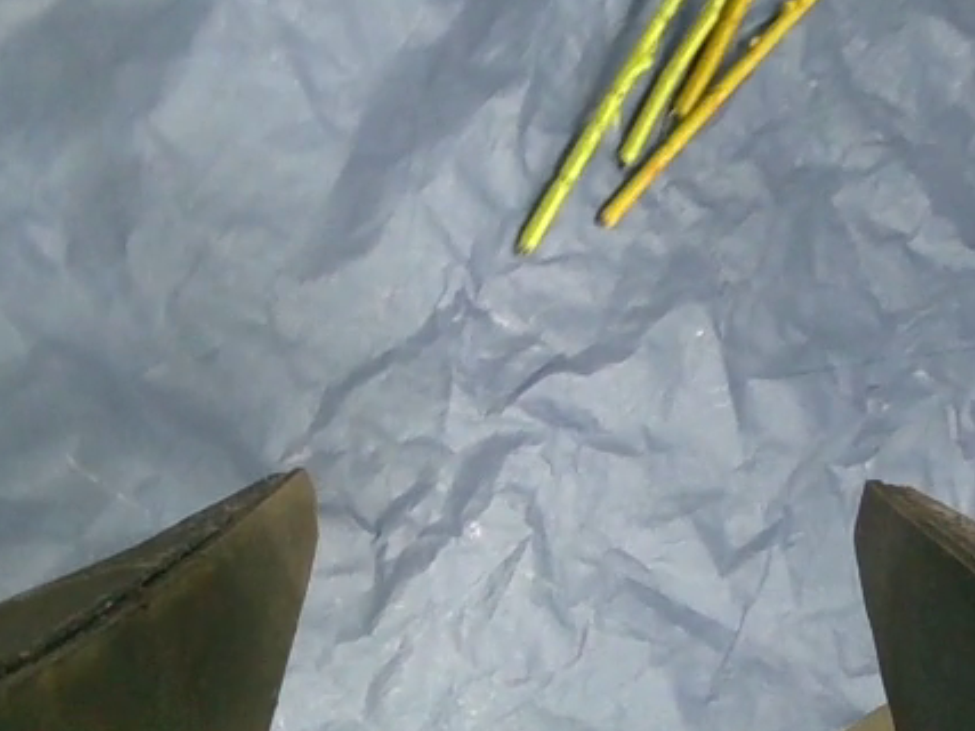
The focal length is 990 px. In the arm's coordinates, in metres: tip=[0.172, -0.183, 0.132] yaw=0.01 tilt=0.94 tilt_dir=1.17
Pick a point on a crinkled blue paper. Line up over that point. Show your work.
Crinkled blue paper: pixel (142, 85)
Spot straight below the gripper: (374, 439)
Offset right in the picture ≈ -0.053 m
Offset up in the picture ≈ 0.084 m
Picture right, in the arm's axes = (cos(yaw), sin(yaw)) = (cos(0.01), sin(0.01)) = (1.000, 0.010)
Picture up, in the arm's axes = (-sin(yaw), cos(yaw)) = (-0.010, 1.000)
Move = offset right * picture right + offset up * picture up = -0.053 * (1.000, 0.010) + 0.084 * (-0.010, 1.000) = (-0.054, 0.083) m
New position = tip + move = (0.172, -0.183) + (-0.054, 0.083) = (0.118, -0.100) m
Distance to move = sqrt((-0.054)^2 + 0.083^2) = 0.099 m
Lined up before the move (within 0.02 m)? 0.099 >= 0.02, so no
